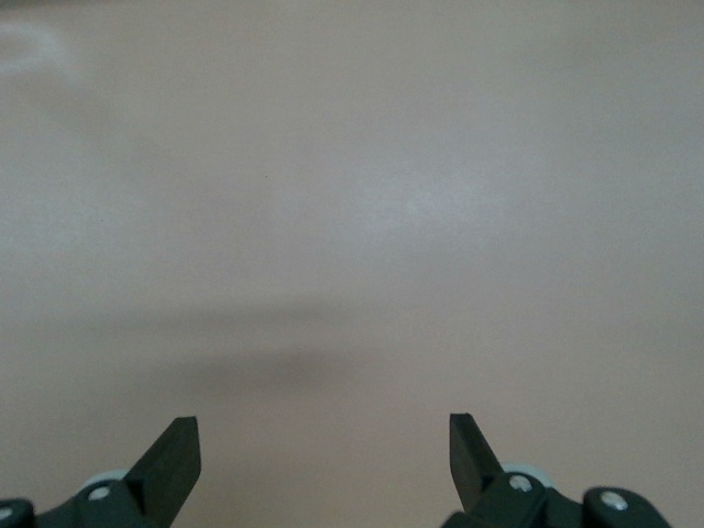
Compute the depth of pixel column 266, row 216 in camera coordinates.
61.9 centimetres
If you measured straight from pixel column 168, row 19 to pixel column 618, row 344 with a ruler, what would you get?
80.9 centimetres
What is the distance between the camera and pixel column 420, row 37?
60.4 centimetres
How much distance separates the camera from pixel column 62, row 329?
62.9 centimetres
